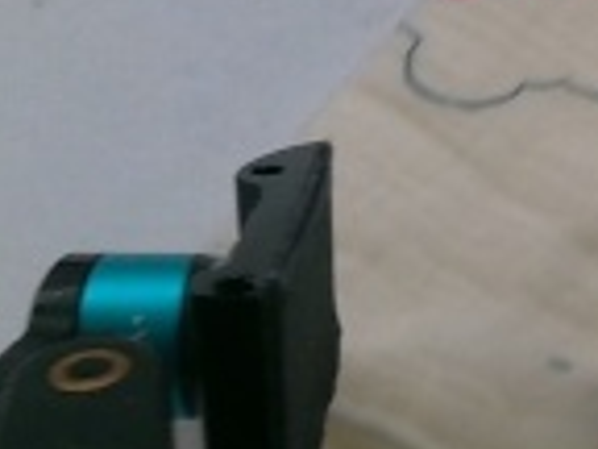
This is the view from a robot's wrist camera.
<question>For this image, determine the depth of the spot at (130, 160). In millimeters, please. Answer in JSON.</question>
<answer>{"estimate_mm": 165}</answer>
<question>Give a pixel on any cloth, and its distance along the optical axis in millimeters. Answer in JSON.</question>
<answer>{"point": [529, 301], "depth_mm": 116}</answer>
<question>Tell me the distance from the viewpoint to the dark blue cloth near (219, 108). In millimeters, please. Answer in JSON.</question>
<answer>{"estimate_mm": null}</answer>
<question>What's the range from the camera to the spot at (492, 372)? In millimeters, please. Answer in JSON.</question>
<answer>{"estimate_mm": 106}</answer>
